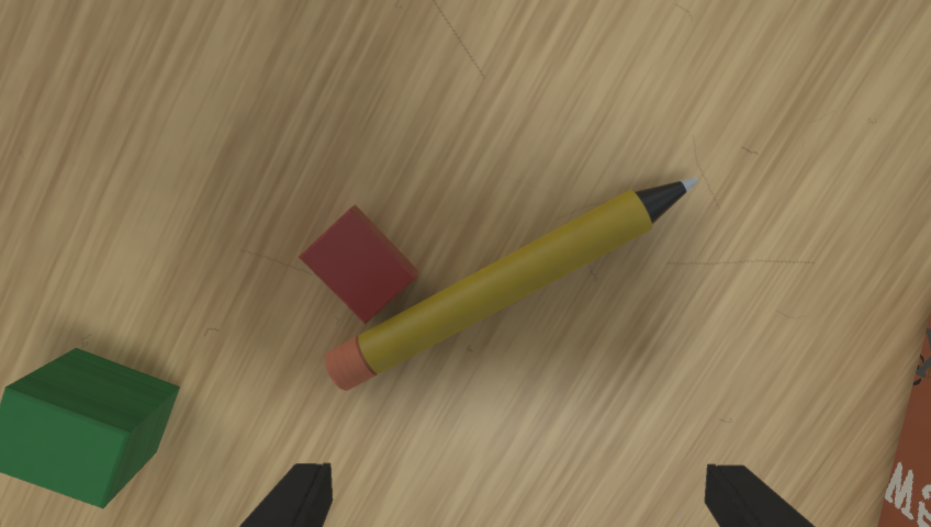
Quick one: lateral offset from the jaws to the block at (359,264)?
left: 4.4 centimeters

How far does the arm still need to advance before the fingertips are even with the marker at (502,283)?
3.6 centimeters

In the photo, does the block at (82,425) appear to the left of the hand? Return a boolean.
true

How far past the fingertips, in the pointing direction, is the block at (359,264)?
3.7 centimeters

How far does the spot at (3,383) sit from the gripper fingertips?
16.5 centimeters

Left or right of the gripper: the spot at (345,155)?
left

